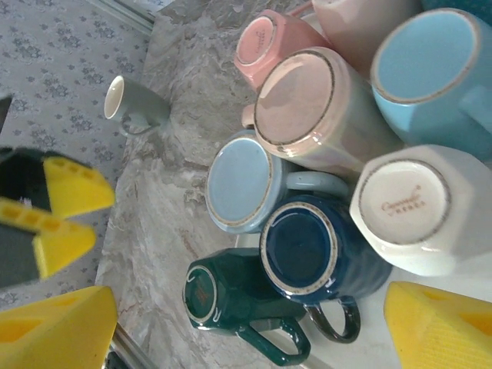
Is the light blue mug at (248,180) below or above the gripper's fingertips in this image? above
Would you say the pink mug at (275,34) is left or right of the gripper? right
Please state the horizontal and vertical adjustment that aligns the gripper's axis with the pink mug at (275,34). right: 0.9 inches, up: 3.1 inches
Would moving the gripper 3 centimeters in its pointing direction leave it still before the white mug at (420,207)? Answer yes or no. yes
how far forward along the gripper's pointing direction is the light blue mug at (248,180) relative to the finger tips 7.4 inches
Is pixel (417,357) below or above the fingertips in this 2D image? below
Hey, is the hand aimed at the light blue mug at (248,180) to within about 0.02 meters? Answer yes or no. no
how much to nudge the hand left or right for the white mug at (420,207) right: 3.5 inches
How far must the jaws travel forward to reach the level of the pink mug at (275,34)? 8.3 inches
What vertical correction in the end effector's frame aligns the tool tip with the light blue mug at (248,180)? down: 1.8 inches
